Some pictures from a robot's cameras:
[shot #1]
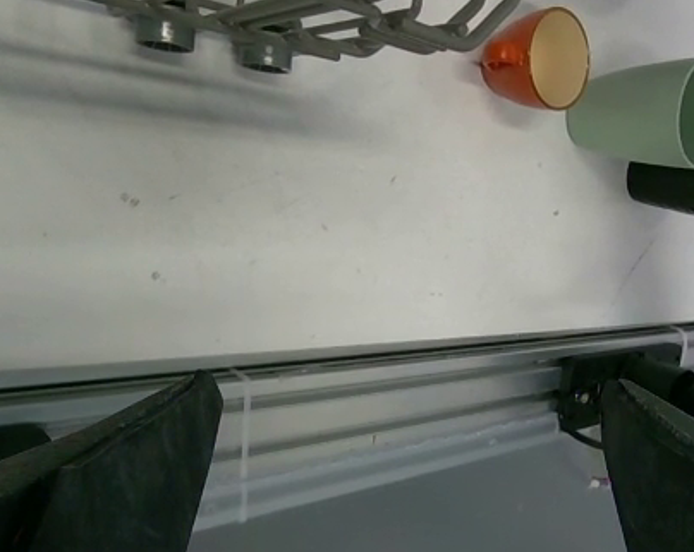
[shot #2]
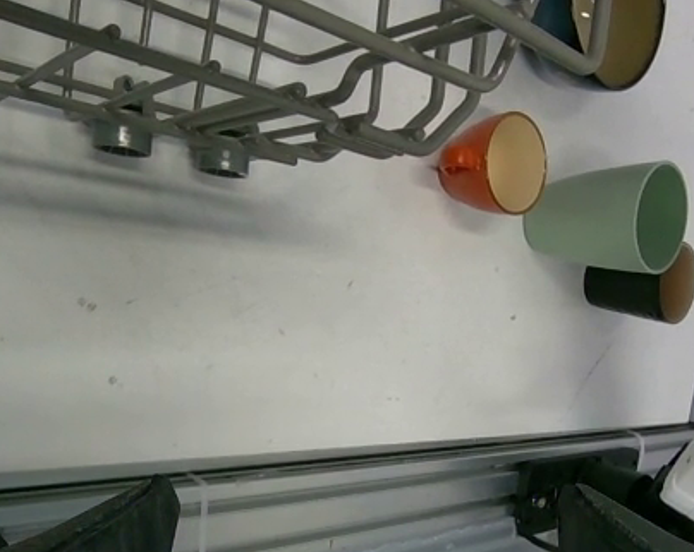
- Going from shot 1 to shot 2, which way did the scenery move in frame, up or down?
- Down.
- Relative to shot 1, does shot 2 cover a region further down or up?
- Up.
